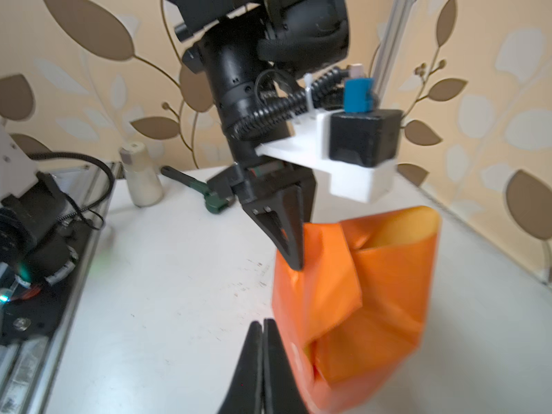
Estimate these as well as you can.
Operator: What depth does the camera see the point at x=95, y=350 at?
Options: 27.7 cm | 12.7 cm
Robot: 27.7 cm
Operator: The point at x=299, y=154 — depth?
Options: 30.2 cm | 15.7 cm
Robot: 15.7 cm
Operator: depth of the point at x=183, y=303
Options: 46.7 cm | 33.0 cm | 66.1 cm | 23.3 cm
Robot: 33.0 cm
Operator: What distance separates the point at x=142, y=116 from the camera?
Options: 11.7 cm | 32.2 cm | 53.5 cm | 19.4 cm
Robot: 53.5 cm
